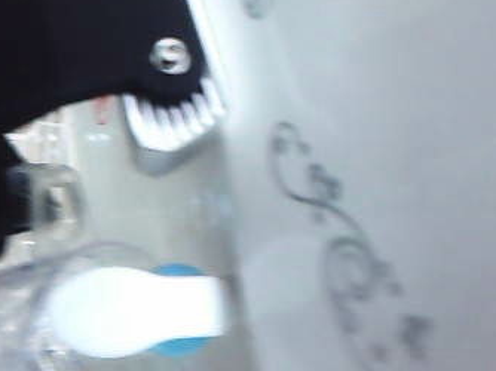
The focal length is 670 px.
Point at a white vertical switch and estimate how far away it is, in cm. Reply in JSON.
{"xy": [118, 310], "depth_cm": 15.8}
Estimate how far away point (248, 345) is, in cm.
16.3
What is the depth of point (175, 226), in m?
0.29
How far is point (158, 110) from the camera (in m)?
0.14
